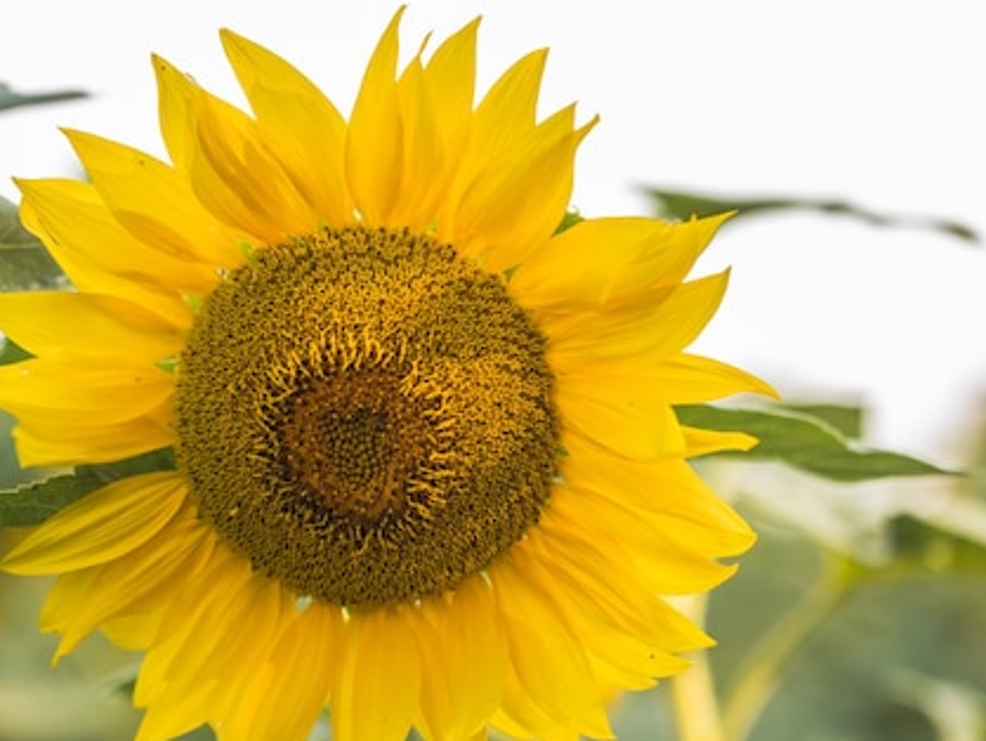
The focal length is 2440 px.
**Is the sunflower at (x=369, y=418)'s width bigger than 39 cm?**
No.

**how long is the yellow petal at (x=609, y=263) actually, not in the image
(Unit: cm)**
5.7 cm.

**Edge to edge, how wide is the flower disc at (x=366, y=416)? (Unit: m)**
0.103 m.

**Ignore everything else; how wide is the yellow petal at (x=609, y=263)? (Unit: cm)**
2.2 cm.

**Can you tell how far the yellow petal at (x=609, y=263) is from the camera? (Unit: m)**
0.608 m.

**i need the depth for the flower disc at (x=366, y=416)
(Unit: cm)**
64.2 cm.

